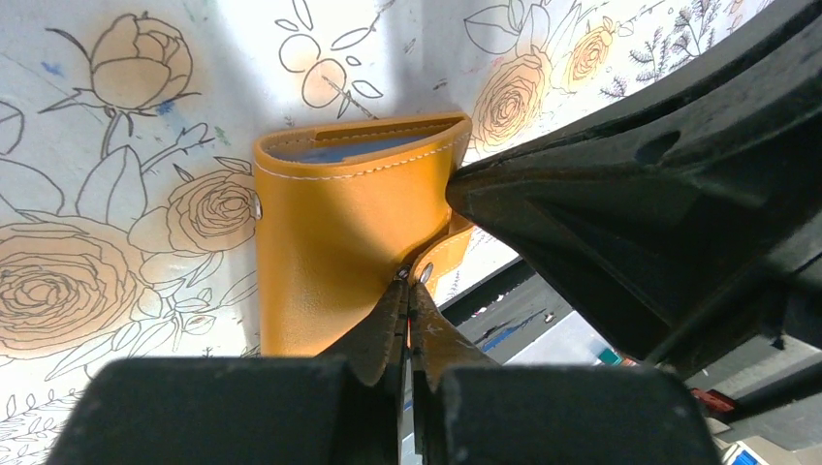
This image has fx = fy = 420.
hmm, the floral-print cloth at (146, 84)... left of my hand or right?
Left
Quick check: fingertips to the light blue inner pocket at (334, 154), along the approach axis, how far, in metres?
0.005 m
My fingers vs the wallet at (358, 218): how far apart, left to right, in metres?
0.013 m to the left
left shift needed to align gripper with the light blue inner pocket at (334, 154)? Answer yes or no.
Yes
